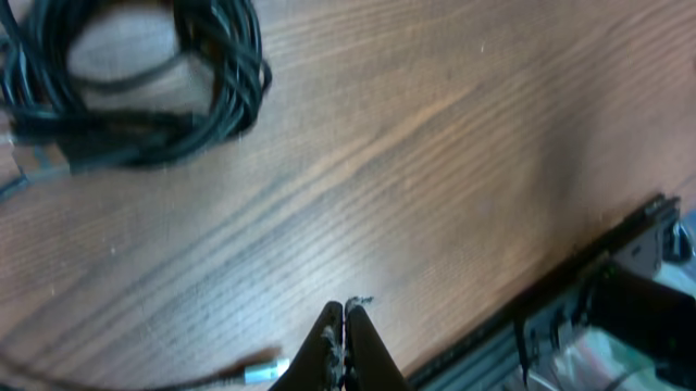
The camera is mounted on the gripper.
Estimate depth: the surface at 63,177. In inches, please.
~6.5 inches
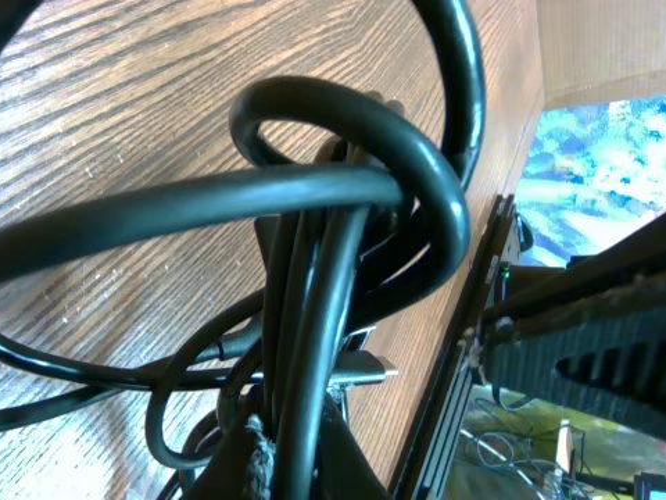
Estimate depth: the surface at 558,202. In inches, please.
~41.0 inches
